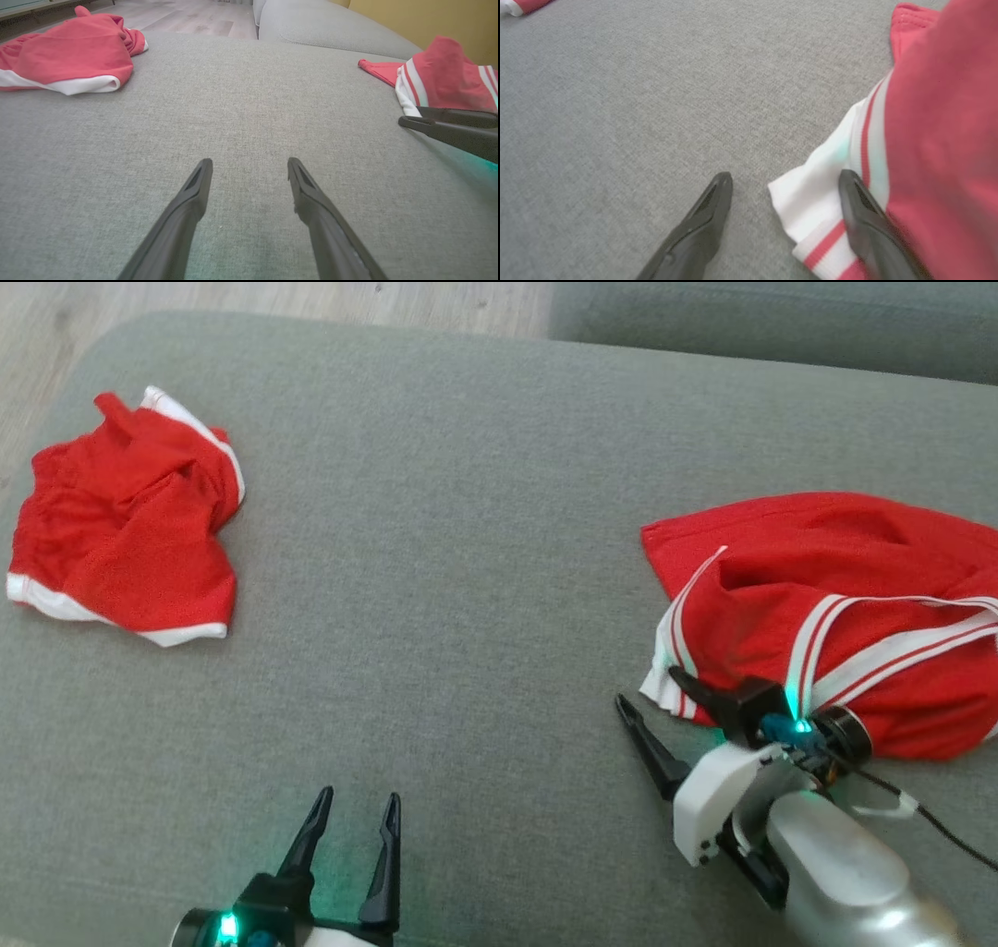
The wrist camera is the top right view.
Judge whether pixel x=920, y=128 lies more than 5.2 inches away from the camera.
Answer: Nope
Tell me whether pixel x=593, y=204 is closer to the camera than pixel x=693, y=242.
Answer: Nope
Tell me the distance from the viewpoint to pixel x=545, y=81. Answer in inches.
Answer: 7.2 inches
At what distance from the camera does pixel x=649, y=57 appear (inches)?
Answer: 6.8 inches
